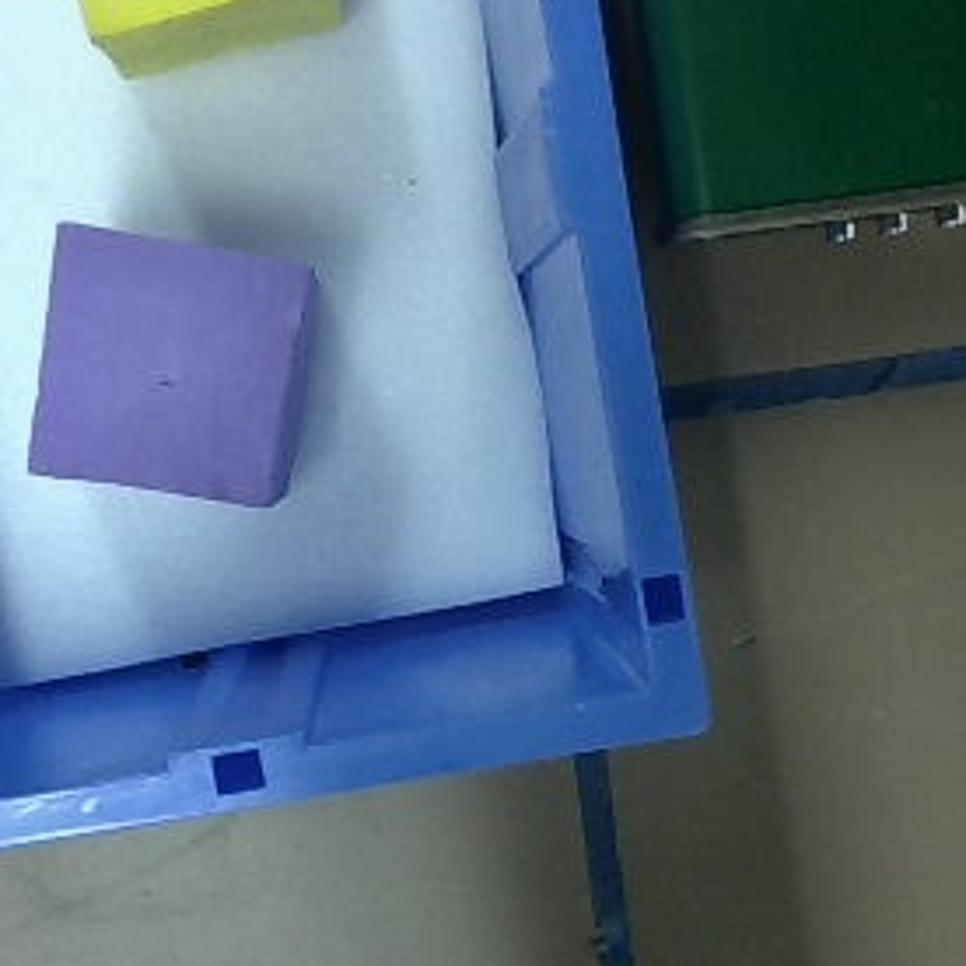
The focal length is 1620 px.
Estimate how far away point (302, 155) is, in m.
0.426
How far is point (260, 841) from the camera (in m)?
0.475
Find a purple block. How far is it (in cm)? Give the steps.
Position in the image: (176, 341)
Edge pixels: (47, 348), (304, 384)
Span in pixels = √((304 - 47)² + (384 - 348)²) = 260 px
Physical span ≈ 5.9 cm
Distance from the camera = focal length × physical span / span in pixels = 1620 × 5.9 / 260 = 36.8 cm
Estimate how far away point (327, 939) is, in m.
0.478
